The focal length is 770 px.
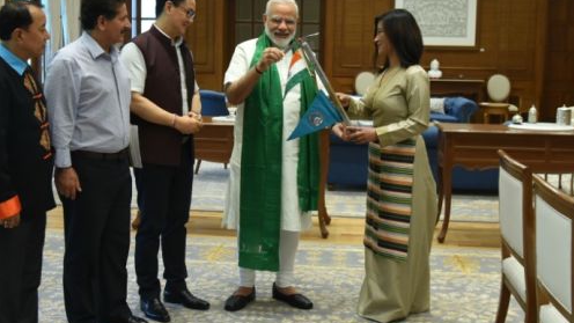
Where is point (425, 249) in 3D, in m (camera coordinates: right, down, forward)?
(0.65, 0.41, 3.72)

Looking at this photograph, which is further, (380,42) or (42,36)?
(380,42)

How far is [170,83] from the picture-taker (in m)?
3.54

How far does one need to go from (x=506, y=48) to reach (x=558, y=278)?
963 centimetres

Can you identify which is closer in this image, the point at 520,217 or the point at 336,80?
the point at 520,217

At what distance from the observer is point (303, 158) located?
12.2ft

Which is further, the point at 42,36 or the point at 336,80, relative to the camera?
the point at 336,80

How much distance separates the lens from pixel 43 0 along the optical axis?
29.8 ft

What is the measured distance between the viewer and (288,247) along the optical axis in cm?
383

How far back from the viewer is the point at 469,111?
7.84 meters

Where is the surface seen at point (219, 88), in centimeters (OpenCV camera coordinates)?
(-103, -111, 1168)

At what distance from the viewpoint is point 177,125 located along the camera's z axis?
136 inches

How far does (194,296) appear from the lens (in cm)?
394

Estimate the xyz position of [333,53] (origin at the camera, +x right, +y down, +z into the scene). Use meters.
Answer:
(0.70, -1.61, 11.54)

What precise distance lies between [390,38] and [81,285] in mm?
1762

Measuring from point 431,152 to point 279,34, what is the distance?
337 centimetres

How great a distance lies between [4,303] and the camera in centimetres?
290

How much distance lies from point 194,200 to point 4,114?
152 inches

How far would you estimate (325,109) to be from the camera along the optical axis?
349 centimetres

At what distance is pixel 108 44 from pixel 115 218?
0.75 m

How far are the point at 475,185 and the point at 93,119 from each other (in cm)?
462

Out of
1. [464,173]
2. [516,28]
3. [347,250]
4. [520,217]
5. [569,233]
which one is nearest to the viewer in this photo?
[569,233]

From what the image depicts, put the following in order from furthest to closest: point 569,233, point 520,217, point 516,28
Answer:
point 516,28 → point 520,217 → point 569,233
